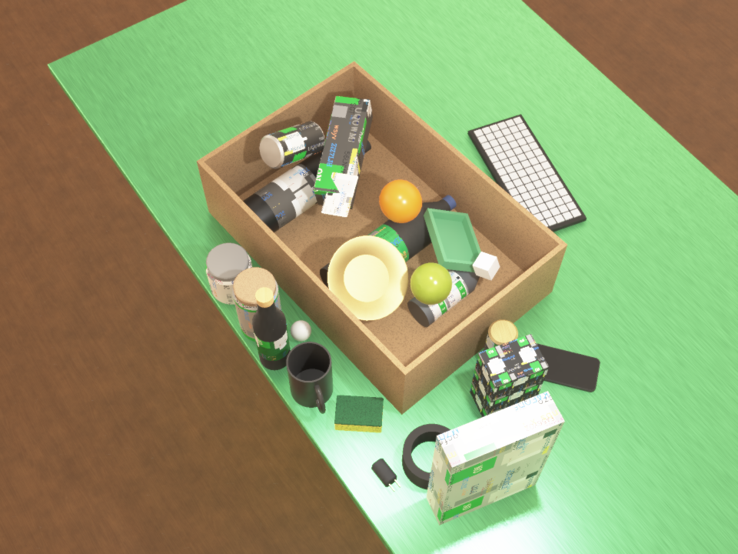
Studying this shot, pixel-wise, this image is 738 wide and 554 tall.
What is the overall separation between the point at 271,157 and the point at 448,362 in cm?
51.5

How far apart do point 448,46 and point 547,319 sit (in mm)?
744

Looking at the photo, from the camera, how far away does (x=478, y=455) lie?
140.6cm

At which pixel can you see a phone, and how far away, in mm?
(570, 368), 1790 mm

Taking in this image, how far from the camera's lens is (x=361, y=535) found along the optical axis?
8.333ft

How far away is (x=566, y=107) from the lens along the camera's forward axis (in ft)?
7.00

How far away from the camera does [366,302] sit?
180.2 centimetres

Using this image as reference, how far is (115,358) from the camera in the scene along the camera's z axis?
2.81m

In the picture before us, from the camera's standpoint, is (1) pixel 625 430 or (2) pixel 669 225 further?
(2) pixel 669 225

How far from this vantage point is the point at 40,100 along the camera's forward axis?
3.33 metres

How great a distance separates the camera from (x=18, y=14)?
354.3 cm

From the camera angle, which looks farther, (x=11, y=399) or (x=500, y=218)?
(x=11, y=399)

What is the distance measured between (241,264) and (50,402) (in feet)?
3.98

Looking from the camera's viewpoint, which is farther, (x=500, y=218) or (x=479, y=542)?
(x=500, y=218)

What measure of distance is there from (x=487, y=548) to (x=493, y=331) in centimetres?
37.2

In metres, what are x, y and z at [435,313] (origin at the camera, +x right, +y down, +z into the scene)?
(0.126, 0.069, 1.804)

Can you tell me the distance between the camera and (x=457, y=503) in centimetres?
157.2

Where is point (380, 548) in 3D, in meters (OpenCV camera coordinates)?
(0.030, 0.717, 2.522)

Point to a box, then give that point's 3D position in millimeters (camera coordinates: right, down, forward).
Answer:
(344, 144), at (-49, -262, 1883)
